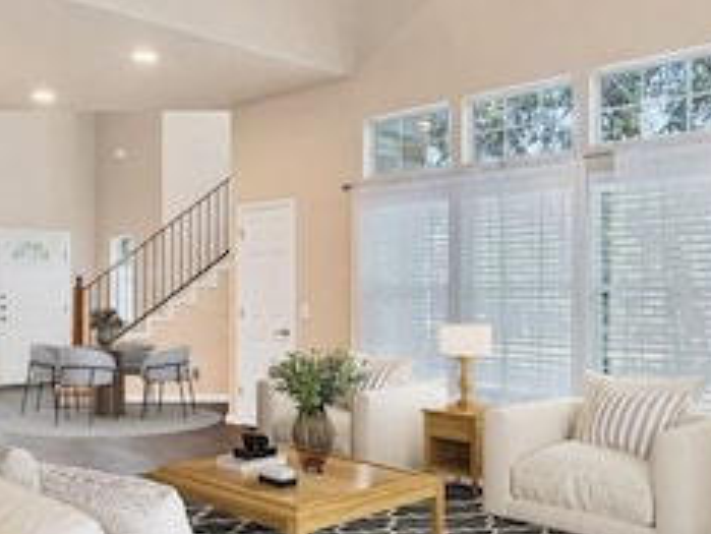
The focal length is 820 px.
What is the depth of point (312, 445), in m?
4.352
